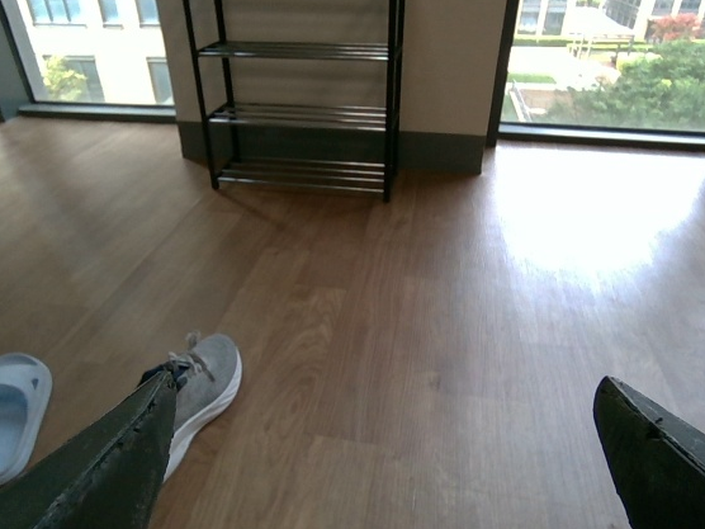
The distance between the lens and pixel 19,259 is 104 cm.
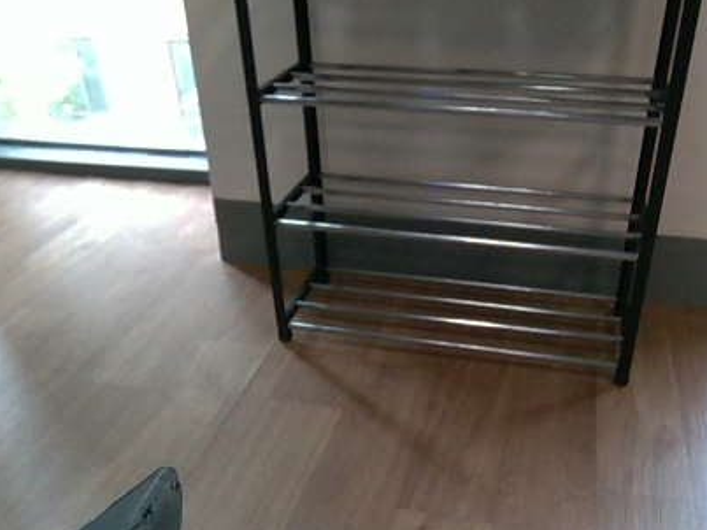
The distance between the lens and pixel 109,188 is 161 cm.
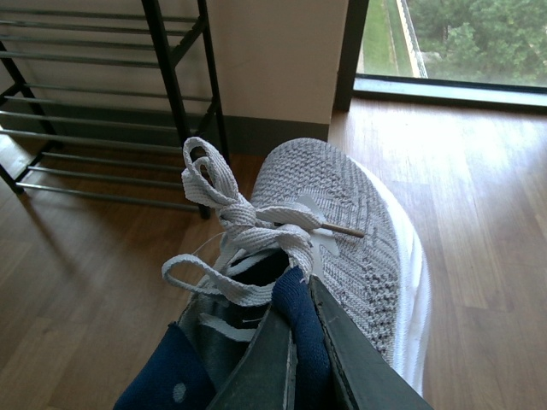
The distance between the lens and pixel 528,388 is 55 cm.
